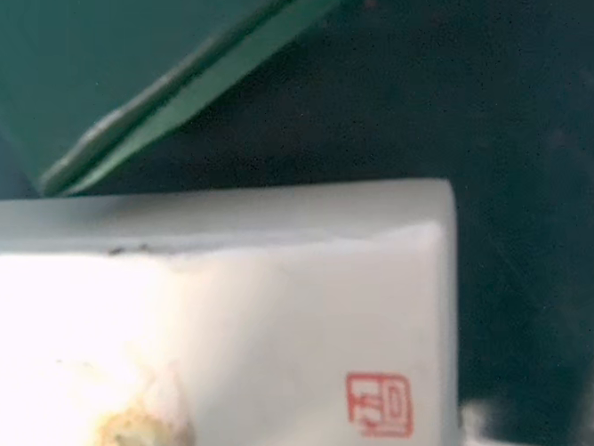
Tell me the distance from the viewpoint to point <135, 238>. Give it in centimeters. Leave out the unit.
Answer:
8.3
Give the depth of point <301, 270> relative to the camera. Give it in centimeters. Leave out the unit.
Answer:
7.6
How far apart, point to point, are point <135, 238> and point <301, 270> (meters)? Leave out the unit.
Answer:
0.024
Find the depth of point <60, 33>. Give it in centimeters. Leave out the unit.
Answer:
7.7
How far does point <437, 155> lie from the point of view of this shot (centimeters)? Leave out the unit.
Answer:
10.3
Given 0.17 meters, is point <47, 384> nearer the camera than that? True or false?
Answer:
True
